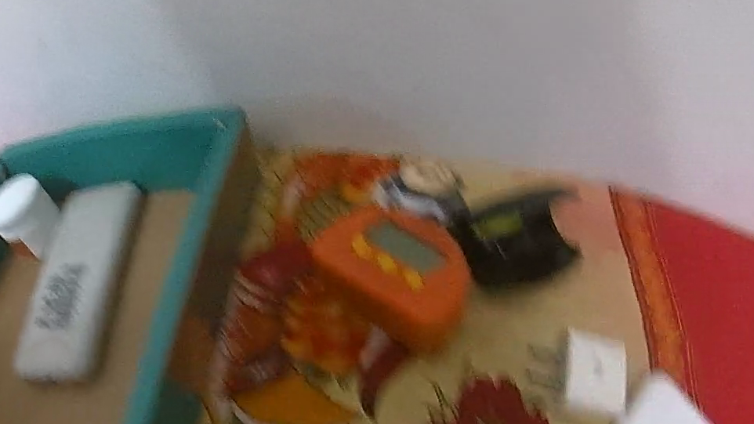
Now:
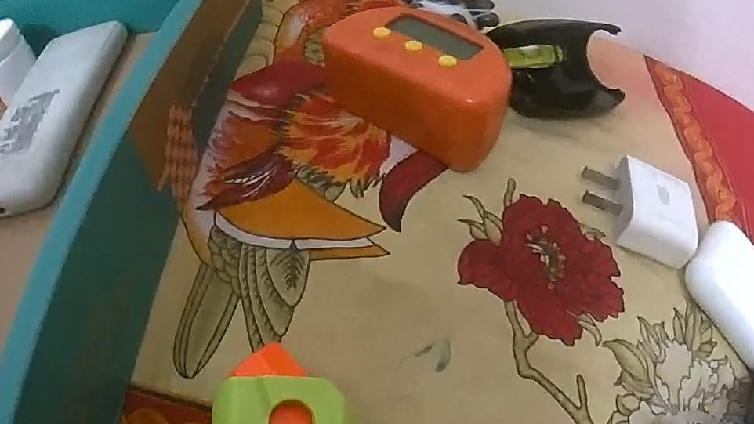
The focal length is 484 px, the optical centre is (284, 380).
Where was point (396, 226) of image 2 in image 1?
[372, 414]
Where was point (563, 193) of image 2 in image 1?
[513, 366]
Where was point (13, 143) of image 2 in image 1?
[55, 317]
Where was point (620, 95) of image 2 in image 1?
[578, 251]
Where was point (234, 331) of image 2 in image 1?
out of view
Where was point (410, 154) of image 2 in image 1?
[384, 344]
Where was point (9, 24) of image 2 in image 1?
[32, 183]
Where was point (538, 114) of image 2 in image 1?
[500, 285]
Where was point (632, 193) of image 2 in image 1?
[568, 370]
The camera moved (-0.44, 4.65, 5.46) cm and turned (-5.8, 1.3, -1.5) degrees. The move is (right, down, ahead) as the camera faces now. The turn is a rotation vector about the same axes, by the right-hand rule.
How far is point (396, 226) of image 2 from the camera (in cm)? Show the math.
Same point in image 1: (372, 414)
Lens distortion: too large to triangulate
Estimated depth ~ 15.2 cm
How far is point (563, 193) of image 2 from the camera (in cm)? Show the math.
Same point in image 1: (513, 366)
Lens distortion: too large to triangulate
Estimated depth ~ 14.7 cm
